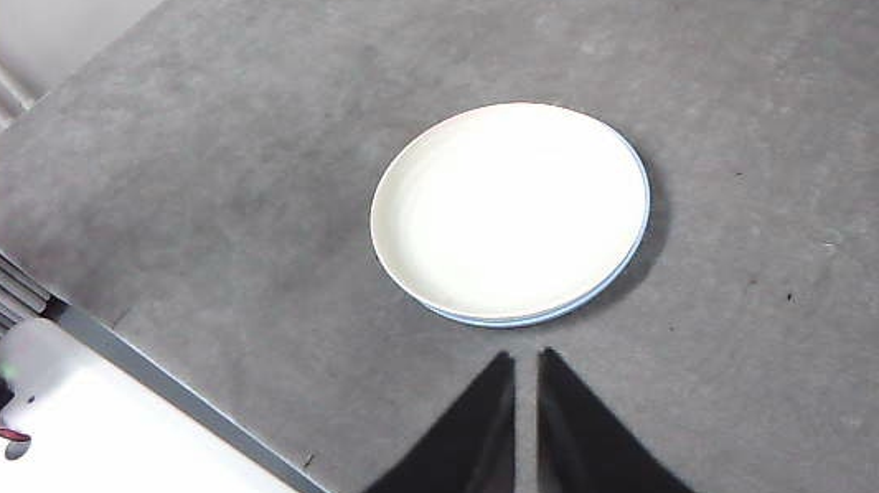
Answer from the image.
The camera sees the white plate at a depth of 565mm.
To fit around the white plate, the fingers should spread 209mm.
